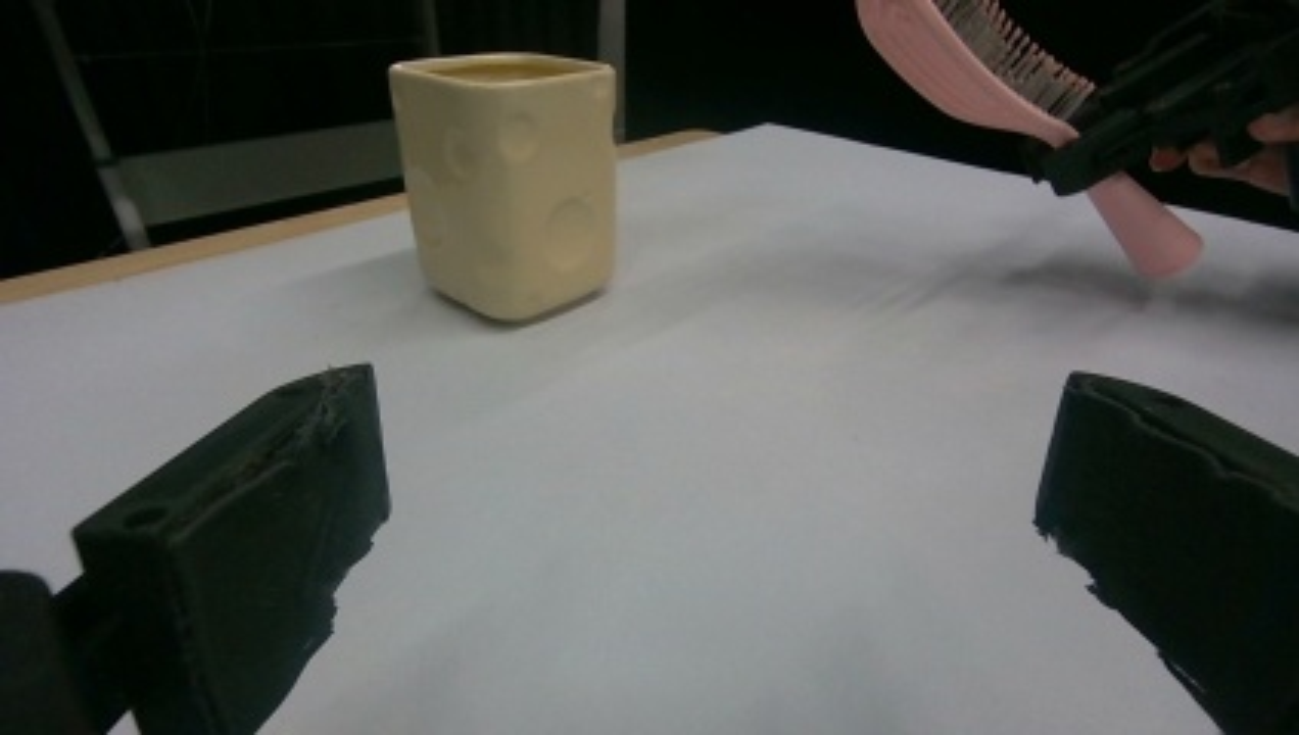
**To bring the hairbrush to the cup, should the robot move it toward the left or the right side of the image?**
Left

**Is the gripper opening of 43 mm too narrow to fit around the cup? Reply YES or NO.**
YES

